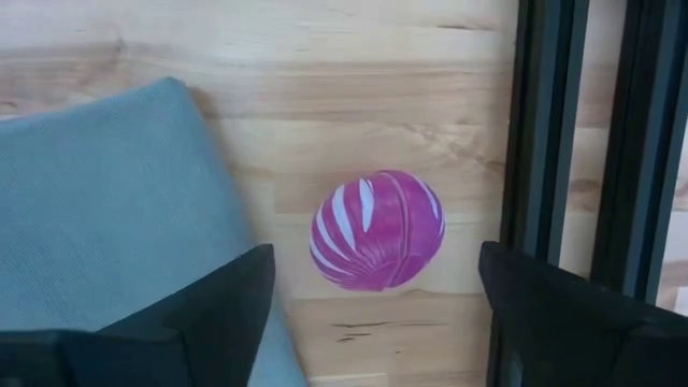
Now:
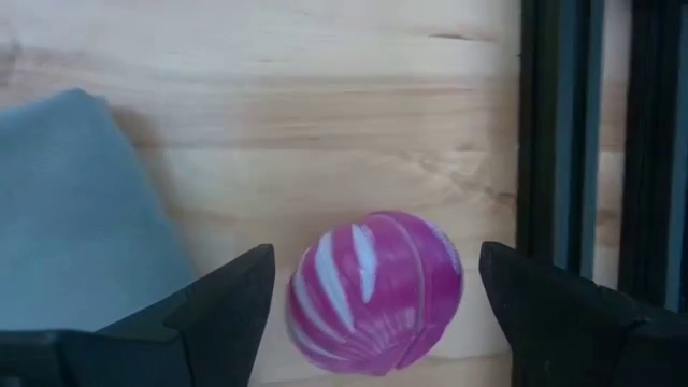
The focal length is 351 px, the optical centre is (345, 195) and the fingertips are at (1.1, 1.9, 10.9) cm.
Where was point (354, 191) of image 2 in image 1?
[366, 155]
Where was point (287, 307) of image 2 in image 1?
[310, 237]
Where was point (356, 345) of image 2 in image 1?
[358, 263]
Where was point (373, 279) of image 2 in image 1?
[371, 216]
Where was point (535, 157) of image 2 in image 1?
[522, 132]
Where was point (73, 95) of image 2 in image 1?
[167, 82]
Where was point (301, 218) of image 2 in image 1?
[323, 174]
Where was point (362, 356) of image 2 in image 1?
[363, 272]
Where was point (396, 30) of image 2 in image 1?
[408, 23]
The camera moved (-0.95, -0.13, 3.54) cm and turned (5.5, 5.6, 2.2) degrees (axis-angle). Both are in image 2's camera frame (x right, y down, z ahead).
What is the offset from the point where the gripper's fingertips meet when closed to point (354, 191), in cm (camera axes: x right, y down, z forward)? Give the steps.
Same point in image 1: (366, 155)
Lens distortion: small
Without the rotation = (366, 155) rotated by (-5.5, -5.6, -2.2) degrees = (331, 189)
Disparity in x = 331 - 354 = -23 px
Pixels from centre = 331 - 345 = -14 px
Depth = (focal length * move right - pixels from centre * move ahead) / disparity = (351 * (-0.95) - (-14) * 3.54) / (-23) = (-333.45 - (-49.56)) / (-23) = -283.89 / (-23) = 12.3 cm
Right of the camera = (x - centre x) * depth / focal length = (354 - 345) * 12.3 / 351 = 0.3 cm
Down from the camera = (y - centre y) * depth / focal length = (191 - 195) * 12.3 / 351 = -0.1 cm
Offset = (right, down, depth) - fingertips = (0.3, -0.1, 12.3) - (1.1, 1.9, 10.9) = (-0.8, -2.0, 1.4) cm
Between the fingers? no
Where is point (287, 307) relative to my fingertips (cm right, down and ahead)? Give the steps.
Same point in image 1: (310, 237)
Lens distortion: small
Without the rotation = (310, 237) rotated by (-5.5, -5.6, -2.2) degrees = (276, 275)
Disparity in y = 275 - 307 = -32 px
Pixels from centre = 275 - 195 = 80 px
Depth = (focal length * move down - pixels from centre * move ahead) / disparity = (351 * (-0.13) - 80 * 3.54) / (-32) = (-45.63 - 283.2) / (-32) = -328.83 / (-32) = 10.3 cm
Right of the camera = (x - centre x) * depth / focal length = (287 - 345) * 10.3 / 351 = -1.7 cm
Down from the camera = (y - centre y) * depth / focal length = (307 - 195) * 10.3 / 351 = 3.3 cm
Offset = (right, down, depth) - fingertips = (-1.7, 3.3, 10.3) - (1.1, 1.9, 10.9) = (-2.8, 1.4, -0.6) cm
Between the fingers? maybe
